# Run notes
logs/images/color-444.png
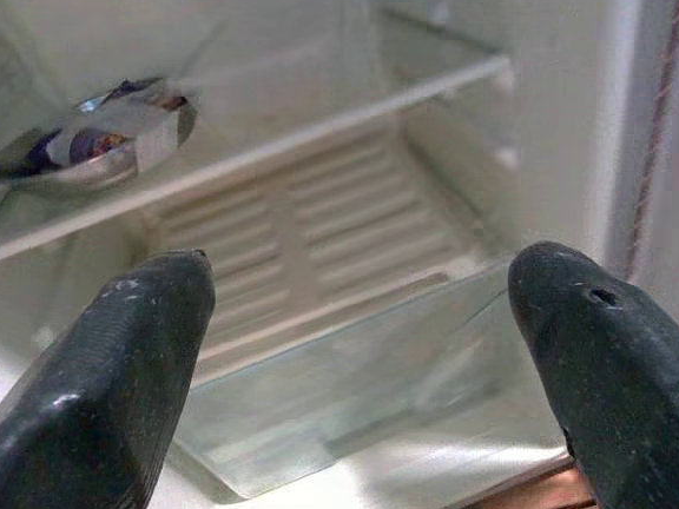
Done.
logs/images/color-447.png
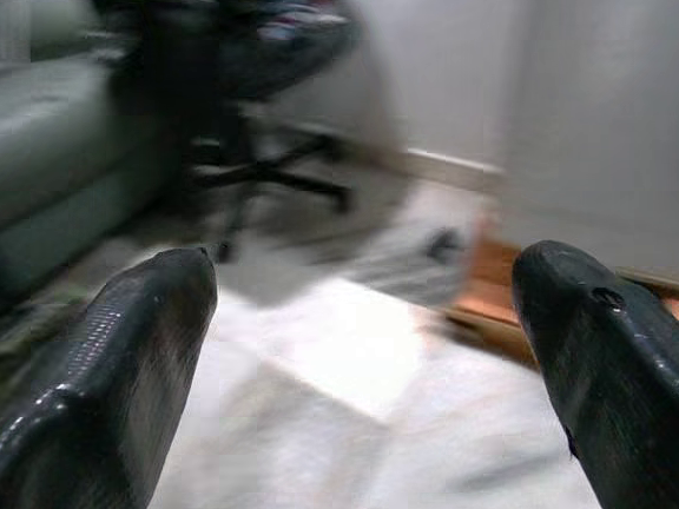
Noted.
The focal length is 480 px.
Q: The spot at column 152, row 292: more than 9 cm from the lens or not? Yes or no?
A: no
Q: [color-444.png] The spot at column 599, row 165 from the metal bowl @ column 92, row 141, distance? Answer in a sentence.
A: The segment joining the spot at column 599, row 165 and the metal bowl @ column 92, row 141 has a length of 34.4 cm.
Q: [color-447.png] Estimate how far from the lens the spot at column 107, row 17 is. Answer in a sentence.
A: The spot at column 107, row 17 is at a depth of 92.4 cm.
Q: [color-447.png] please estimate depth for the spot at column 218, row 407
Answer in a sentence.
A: Along the camera's viewing axis, the spot at column 218, row 407 is 91.0 cm out.
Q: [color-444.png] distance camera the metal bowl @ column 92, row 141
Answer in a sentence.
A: The camera is separated from the metal bowl @ column 92, row 141 by 34.9 cm.
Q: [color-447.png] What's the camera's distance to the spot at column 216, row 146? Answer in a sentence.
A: The spot at column 216, row 146 has a depth from the camera of 97.7 cm.
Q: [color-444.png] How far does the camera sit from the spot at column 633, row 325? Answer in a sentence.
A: The camera is separated from the spot at column 633, row 325 by 6.7 cm.
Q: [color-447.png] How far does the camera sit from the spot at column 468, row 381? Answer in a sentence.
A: The estimated depth of the spot at column 468, row 381 from the camera is 90.7 cm.
